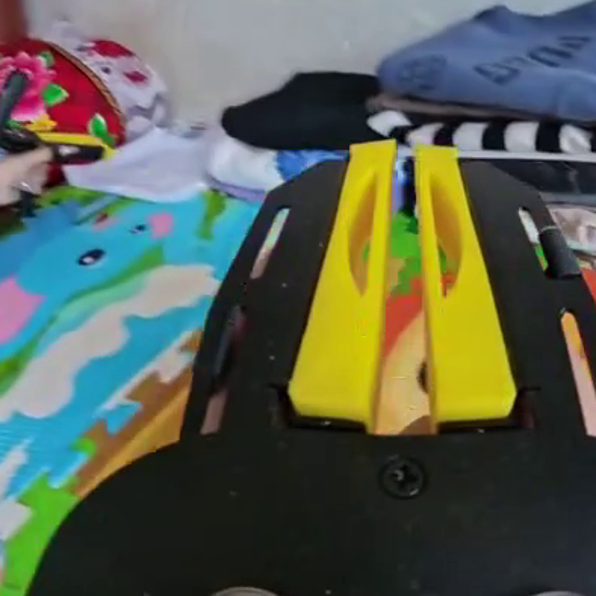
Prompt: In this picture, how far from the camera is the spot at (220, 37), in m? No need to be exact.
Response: 1.05 m

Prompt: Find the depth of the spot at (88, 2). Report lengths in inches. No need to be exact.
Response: 48 in

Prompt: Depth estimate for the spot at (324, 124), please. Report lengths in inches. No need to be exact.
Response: 27 in

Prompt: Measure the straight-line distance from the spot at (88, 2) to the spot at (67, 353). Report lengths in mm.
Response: 1331 mm

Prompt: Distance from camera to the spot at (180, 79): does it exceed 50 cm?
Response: yes

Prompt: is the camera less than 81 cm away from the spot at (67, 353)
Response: yes

